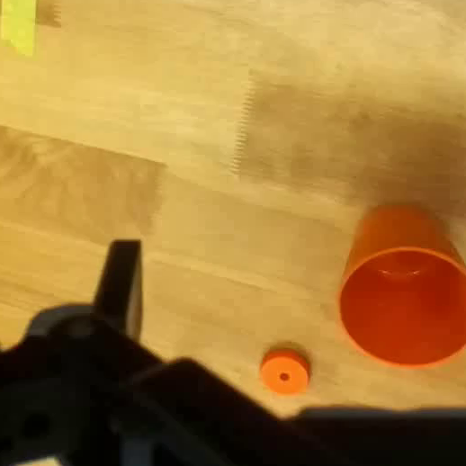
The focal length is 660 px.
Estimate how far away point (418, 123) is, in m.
0.404
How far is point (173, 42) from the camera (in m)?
0.419
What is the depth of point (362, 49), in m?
0.395
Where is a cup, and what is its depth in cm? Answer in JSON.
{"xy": [408, 292], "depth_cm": 42.9}
